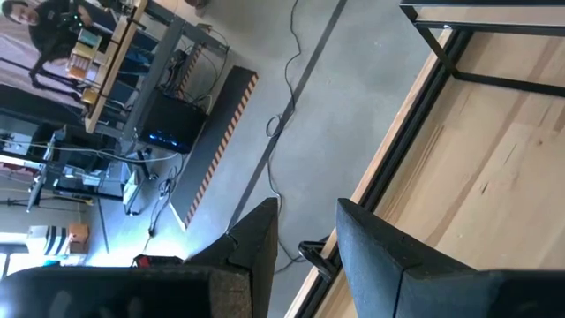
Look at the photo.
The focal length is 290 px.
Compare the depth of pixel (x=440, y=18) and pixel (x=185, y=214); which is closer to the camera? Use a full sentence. Of pixel (x=440, y=18) and pixel (x=185, y=214), the camera is closer to pixel (x=440, y=18).
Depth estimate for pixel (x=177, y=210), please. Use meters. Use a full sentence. Pixel (x=177, y=210) has a depth from the camera of 2.70 m.
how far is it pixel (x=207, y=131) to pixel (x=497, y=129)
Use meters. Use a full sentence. From pixel (x=207, y=131) to pixel (x=497, y=129) it is 2.58 m.
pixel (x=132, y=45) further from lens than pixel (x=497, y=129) Yes.
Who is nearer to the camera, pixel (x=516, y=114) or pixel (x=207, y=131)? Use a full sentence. For pixel (x=516, y=114) versus pixel (x=207, y=131), closer to the camera is pixel (x=516, y=114).
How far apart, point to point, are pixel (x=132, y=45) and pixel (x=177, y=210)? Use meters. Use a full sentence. From pixel (x=132, y=45) to pixel (x=177, y=210) it is 1.54 m.
